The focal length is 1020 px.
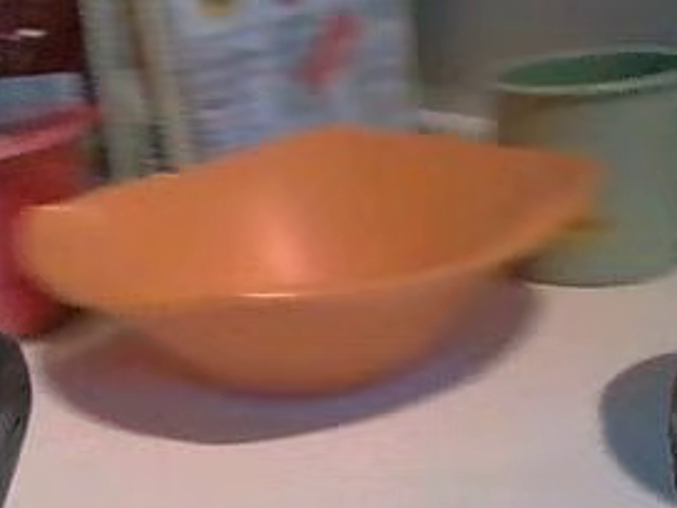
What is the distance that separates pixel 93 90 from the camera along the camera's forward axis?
497 millimetres

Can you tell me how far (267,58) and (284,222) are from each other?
0.089 m

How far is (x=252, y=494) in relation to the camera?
11.20 inches

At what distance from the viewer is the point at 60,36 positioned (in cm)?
48.6

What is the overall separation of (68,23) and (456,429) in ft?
0.964

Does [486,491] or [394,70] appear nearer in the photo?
[486,491]

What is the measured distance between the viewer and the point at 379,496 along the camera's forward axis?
27.7 centimetres

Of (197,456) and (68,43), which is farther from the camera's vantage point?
(68,43)

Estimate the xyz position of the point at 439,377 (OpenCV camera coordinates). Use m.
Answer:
(0.034, 0.042, 0.344)

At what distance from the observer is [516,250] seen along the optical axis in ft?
0.978

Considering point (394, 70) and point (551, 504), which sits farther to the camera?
point (394, 70)

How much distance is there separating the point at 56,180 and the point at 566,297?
0.205m

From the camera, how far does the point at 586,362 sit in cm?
34.4

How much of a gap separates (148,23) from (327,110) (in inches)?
3.83

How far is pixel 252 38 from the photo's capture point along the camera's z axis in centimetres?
46.5

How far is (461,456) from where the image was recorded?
0.294 meters

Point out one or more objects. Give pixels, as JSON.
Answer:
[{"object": "green mug", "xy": [620, 158]}]

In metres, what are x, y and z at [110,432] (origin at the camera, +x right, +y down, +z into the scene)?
(-0.075, 0.059, 0.329)
